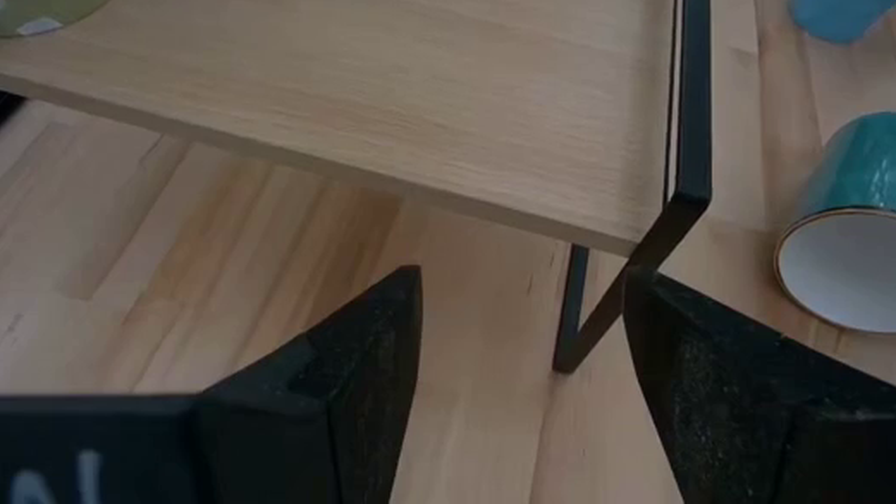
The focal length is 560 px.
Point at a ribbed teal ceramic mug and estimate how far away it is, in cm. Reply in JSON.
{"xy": [877, 243], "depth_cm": 30.7}
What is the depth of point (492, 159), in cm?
20.6
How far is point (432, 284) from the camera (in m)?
0.335
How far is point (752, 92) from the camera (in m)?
0.463
